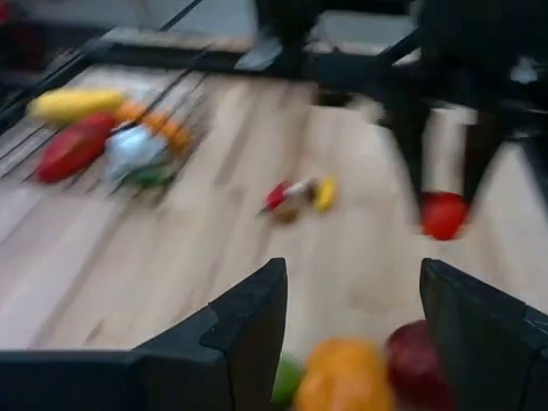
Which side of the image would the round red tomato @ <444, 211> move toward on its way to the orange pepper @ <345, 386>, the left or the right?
Left.
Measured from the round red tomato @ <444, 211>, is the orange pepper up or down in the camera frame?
Down.
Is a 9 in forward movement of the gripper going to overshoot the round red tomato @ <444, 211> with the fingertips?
Yes.
